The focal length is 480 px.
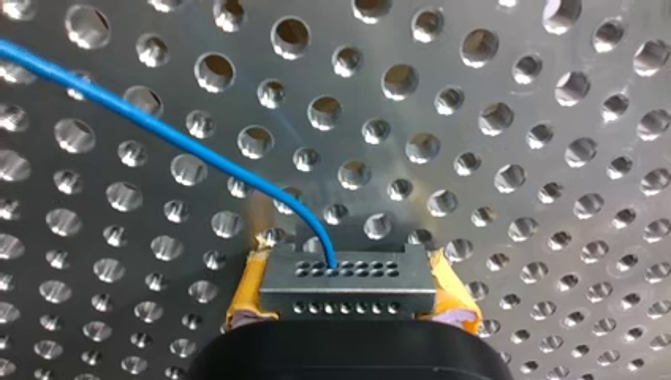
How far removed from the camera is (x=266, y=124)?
0.123 m

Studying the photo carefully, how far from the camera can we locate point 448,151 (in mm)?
131

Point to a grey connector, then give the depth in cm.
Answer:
[348,285], 10.8 cm

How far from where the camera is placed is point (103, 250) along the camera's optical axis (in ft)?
0.465

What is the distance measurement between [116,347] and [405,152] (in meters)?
0.120

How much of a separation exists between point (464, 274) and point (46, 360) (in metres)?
0.147

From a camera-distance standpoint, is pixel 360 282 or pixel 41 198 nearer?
pixel 360 282

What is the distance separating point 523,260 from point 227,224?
0.313 feet

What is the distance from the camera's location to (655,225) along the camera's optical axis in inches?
6.07

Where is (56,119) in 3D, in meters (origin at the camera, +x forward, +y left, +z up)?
(0.118, 0.069, 0.021)

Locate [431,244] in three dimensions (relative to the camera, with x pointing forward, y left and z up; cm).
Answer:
(15.0, -2.9, -1.3)

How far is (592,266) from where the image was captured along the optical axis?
0.526ft

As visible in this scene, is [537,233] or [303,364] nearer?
[303,364]

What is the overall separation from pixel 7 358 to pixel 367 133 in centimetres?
14.7

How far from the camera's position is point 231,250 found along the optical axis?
14.5 cm

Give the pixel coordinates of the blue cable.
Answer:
(160, 129)

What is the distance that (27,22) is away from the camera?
4.14 inches

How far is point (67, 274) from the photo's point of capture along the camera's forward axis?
0.146m

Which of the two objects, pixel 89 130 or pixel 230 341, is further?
pixel 89 130
